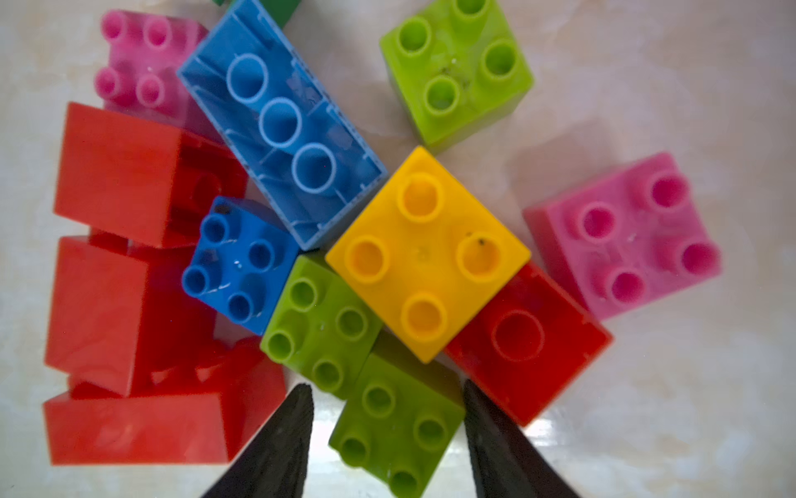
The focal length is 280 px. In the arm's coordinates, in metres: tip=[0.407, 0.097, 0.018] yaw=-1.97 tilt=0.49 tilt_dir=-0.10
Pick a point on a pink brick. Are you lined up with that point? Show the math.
Pink brick: at (624, 233)
Spot straight below the gripper: (389, 398)
Error right in the picture: about 0.063 m
Error up in the picture: about 0.052 m
Picture right, in the arm's axes = (cos(yaw), sin(yaw)) = (cos(-1.97), sin(-1.97)) = (-0.389, -0.921)
Picture up, in the arm's axes = (-sin(yaw), cos(yaw)) = (0.921, -0.389)
Move = error right * picture right + error up * picture up = 0.063 * (-0.389, -0.921) + 0.052 * (0.921, -0.389) = (0.023, -0.078) m
Target = tip + move = (0.407, 0.097) + (0.023, -0.078) = (0.430, 0.019) m
Distance to move = sqrt(0.023^2 + (-0.078)^2) = 0.081 m
Lined up (within 0.02 m)? 0.081 >= 0.02, so no
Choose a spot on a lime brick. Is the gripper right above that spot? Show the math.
Lime brick: at (456, 68)
Spot straight below the gripper: (389, 398)
Error right in the picture: about 0.020 m
Error up in the picture: about 0.094 m
Picture right, in the arm's axes = (cos(yaw), sin(yaw)) = (cos(-1.97), sin(-1.97)) = (-0.389, -0.921)
Picture up, in the arm's axes = (-sin(yaw), cos(yaw)) = (0.921, -0.389)
Move = error right * picture right + error up * picture up = 0.020 * (-0.389, -0.921) + 0.094 * (0.921, -0.389) = (0.079, -0.055) m
Target = tip + move = (0.407, 0.097) + (0.079, -0.055) = (0.486, 0.042) m
Distance to move = sqrt(0.079^2 + (-0.055)^2) = 0.096 m
Lined up (within 0.02 m)? 0.096 >= 0.02, so no
